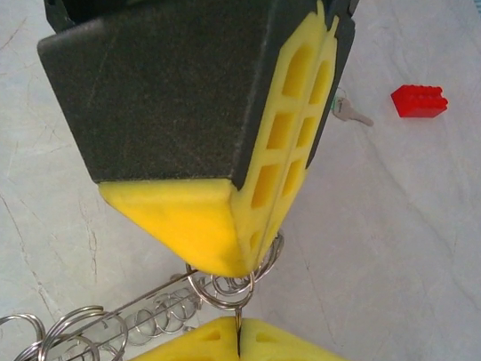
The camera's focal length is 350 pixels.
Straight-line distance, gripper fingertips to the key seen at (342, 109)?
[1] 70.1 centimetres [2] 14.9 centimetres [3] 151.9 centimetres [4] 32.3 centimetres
4
